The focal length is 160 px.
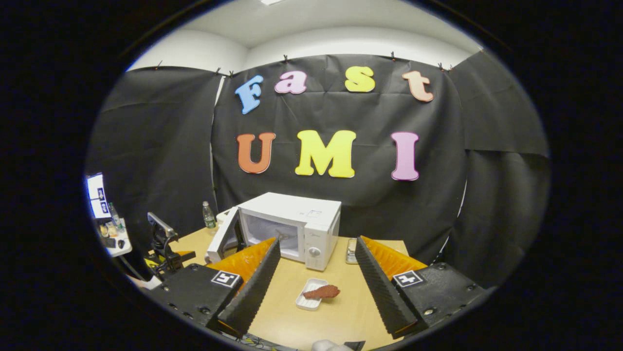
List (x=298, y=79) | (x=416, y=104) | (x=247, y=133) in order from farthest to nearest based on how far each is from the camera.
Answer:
1. (x=247, y=133)
2. (x=298, y=79)
3. (x=416, y=104)

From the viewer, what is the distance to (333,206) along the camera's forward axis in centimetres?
67.5

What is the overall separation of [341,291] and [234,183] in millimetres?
1086

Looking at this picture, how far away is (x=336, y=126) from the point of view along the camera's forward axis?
0.879 m

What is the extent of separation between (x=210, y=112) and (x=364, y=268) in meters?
1.465

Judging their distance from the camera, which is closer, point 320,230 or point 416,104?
point 320,230

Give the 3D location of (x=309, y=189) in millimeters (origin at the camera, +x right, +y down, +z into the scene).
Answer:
(-33, 73, 961)

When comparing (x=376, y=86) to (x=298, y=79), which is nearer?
(x=376, y=86)

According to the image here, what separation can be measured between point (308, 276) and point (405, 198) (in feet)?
2.259

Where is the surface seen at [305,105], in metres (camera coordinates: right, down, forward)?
(-0.057, -0.540, 0.900)

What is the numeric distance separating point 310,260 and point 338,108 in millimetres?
911

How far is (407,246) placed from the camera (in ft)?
2.624

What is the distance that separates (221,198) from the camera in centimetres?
117.1

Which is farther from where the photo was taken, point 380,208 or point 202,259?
point 380,208

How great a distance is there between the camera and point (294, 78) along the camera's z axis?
2.905 ft

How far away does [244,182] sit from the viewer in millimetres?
1085

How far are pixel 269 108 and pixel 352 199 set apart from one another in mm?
880

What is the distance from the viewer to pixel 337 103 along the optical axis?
850 mm

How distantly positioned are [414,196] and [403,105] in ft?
2.020

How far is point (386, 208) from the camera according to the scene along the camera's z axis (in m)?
0.828

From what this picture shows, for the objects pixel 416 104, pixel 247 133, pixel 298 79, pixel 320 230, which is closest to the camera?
pixel 320 230

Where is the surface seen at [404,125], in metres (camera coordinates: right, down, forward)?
(0.517, -0.353, 0.742)

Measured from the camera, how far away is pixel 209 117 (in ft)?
3.221
